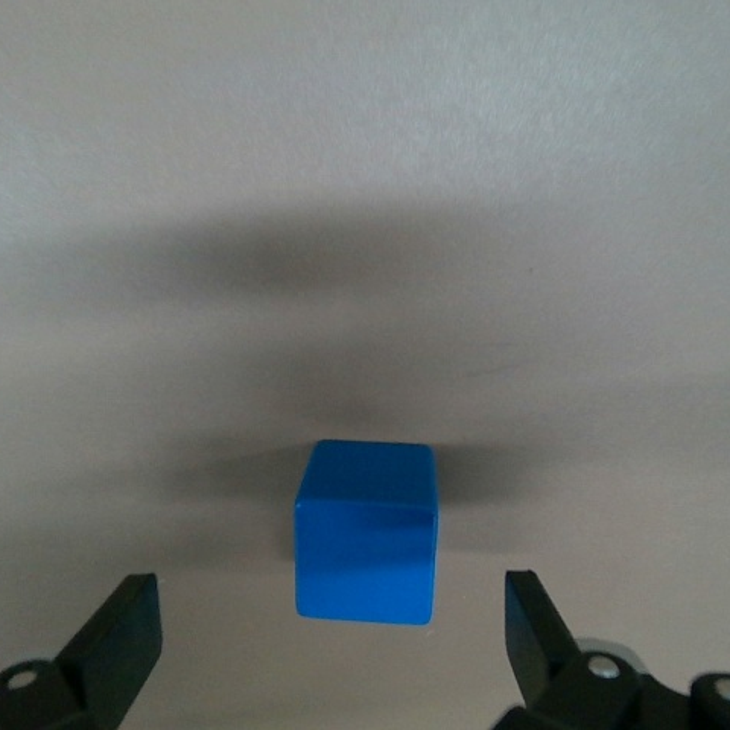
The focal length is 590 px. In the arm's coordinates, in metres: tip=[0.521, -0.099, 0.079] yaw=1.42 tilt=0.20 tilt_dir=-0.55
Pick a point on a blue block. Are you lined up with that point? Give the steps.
Blue block: pixel (367, 528)
Spot straight below the gripper: (350, 495)
Gap right in the picture ~ 0.007 m
Gap up in the picture ~ -0.010 m
Picture right, in the arm's axes = (cos(yaw), sin(yaw)) = (cos(1.42), sin(1.42)) = (0.150, 0.989)
Picture up, in the arm's axes = (-sin(yaw), cos(yaw)) = (-0.989, 0.150)
Move = gap right * picture right + gap up * picture up = 0.007 * (0.150, 0.989) + (-0.010) * (-0.989, 0.150) = (0.011, 0.005) m
New position = tip + move = (0.521, -0.099) + (0.011, 0.005) = (0.532, -0.094) m
Length of the move = sqrt(0.011**2 + 0.005**2) = 0.012 m
Lined up (within 0.02 m)? 0.012 < 0.02, so yes
